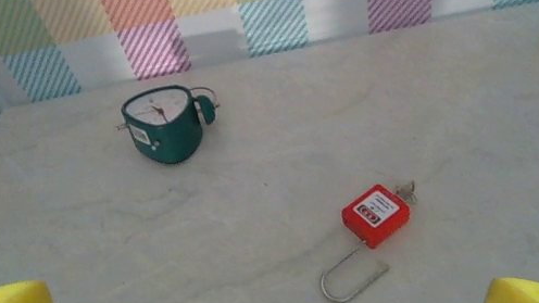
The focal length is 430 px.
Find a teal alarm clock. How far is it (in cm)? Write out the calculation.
Pixel: (163, 116)
Edge pixels: (130, 133), (215, 114)
Apparent size = √((215 − 130)² + (133 − 114)²) = 87 px
Physical size ≈ 9.8 cm
Depth = focal length × physical size ÷ apparent size = 430 × 9.8 ÷ 87 = 48.4 cm
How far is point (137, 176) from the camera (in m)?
0.488
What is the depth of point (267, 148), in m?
0.480
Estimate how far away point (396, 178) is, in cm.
41.4
